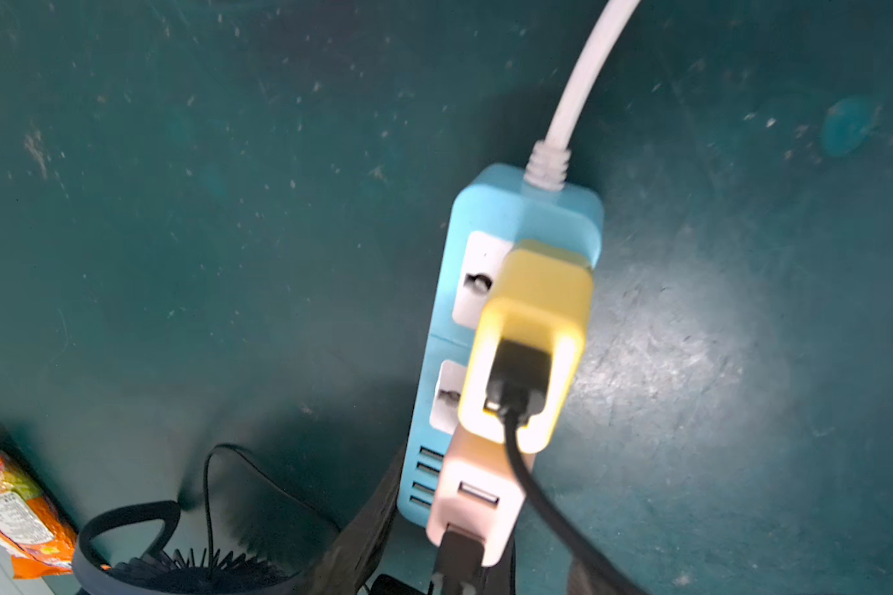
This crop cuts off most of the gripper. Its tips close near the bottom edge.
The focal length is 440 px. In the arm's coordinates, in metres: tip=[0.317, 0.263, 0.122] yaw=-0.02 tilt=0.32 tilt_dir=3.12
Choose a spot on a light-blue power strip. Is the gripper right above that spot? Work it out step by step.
Light-blue power strip: pixel (503, 211)
Spot straight below the gripper: (532, 337)
Offset right in the image ≈ -0.008 m
Offset up in the image ≈ 0.058 m
Image right, in the arm's axes = (cos(yaw), sin(yaw)) = (cos(-0.02), sin(-0.02)) = (1.000, -0.020)
Image up, in the arm's axes = (-sin(yaw), cos(yaw)) = (0.020, 1.000)
Move = offset right × image right + offset up × image up = -0.008 × (1.000, -0.020) + 0.058 × (0.020, 1.000) = (-0.007, 0.058) m
Goal = tip + move = (0.317, 0.263) + (-0.007, 0.058) = (0.310, 0.321) m
Length of the move = √((-0.007)² + 0.058²) = 0.058 m
Lined up (within 0.02 m)? 0.058 ≥ 0.02, so no
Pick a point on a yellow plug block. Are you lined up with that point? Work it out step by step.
Yellow plug block: pixel (537, 306)
Spot straight below the gripper: (532, 337)
Offset right in the image ≈ 0.009 m
Offset up in the image ≈ 0.044 m
Image right, in the arm's axes = (cos(yaw), sin(yaw)) = (cos(-0.02), sin(-0.02)) = (1.000, -0.020)
Image up, in the arm's axes = (-sin(yaw), cos(yaw)) = (0.020, 1.000)
Move = offset right × image right + offset up × image up = 0.009 × (1.000, -0.020) + 0.044 × (0.020, 1.000) = (0.010, 0.044) m
Goal = tip + move = (0.317, 0.263) + (0.010, 0.044) = (0.327, 0.307) m
Length of the move = √(0.010² + 0.044²) = 0.045 m
Lined up (within 0.02 m)? 0.045 ≥ 0.02, so no
